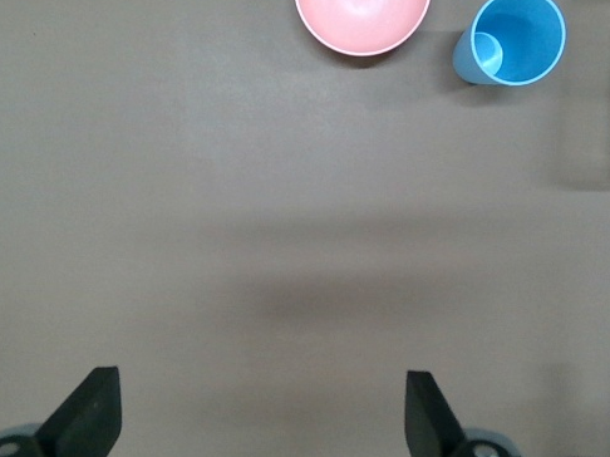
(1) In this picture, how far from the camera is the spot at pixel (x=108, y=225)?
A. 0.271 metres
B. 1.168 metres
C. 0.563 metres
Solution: C
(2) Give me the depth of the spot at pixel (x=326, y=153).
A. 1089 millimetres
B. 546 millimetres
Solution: B
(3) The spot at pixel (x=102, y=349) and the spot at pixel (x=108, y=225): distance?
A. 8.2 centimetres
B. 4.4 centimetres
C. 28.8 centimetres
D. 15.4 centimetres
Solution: D
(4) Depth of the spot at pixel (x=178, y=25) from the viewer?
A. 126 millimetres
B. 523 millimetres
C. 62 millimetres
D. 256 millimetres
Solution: B
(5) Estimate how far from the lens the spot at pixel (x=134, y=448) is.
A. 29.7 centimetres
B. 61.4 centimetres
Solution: B
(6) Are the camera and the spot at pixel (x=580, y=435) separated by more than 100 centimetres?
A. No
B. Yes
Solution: A
